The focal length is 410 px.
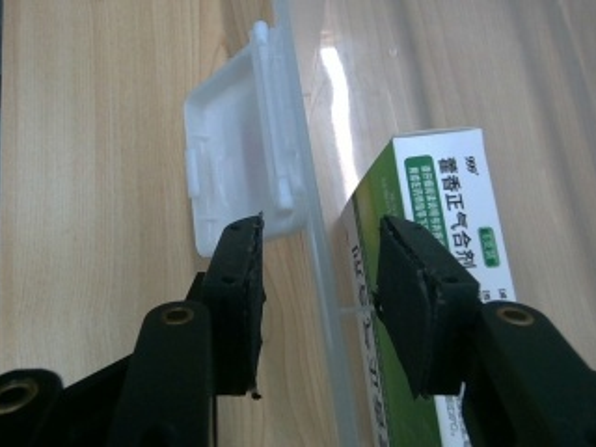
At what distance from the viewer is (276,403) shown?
0.636 feet

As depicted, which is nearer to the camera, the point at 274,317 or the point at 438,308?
the point at 438,308

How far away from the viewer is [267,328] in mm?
201

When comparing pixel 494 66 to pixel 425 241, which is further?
pixel 494 66

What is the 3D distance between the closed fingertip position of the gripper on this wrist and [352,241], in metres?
0.083

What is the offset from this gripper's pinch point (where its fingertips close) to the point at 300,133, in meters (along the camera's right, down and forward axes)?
(-0.005, -0.033, 0.006)

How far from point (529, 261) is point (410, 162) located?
13.4cm

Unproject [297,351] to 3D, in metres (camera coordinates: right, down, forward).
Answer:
(-0.001, 0.063, 0.199)

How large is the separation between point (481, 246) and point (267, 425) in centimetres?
13.5

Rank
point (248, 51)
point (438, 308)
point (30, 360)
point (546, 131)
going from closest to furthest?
point (438, 308) < point (248, 51) < point (30, 360) < point (546, 131)

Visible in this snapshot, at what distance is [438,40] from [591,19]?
0.097 m

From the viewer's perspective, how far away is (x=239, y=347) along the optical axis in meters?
0.075

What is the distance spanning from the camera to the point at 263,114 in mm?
122

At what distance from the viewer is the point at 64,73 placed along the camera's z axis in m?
0.225

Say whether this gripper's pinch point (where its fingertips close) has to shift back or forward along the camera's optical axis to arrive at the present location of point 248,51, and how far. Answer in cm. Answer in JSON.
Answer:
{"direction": "forward", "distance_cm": 2.8}

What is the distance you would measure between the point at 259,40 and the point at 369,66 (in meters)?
0.128

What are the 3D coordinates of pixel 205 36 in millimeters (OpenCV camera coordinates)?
(-54, -110, 236)

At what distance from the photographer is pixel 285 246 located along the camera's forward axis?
210 mm

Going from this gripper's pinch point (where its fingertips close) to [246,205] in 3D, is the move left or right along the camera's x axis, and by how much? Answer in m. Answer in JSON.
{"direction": "left", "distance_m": 0.024}

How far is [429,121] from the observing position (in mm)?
230

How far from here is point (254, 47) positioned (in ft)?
0.415

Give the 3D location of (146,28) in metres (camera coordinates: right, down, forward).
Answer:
(-0.089, -0.115, 0.235)

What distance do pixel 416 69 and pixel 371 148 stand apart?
5.7 centimetres

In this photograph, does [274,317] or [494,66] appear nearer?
[274,317]

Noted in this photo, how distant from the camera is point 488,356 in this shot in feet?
0.208

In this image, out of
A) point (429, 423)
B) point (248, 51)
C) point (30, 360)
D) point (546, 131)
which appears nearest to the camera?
point (429, 423)

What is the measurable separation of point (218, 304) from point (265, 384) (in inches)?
5.43
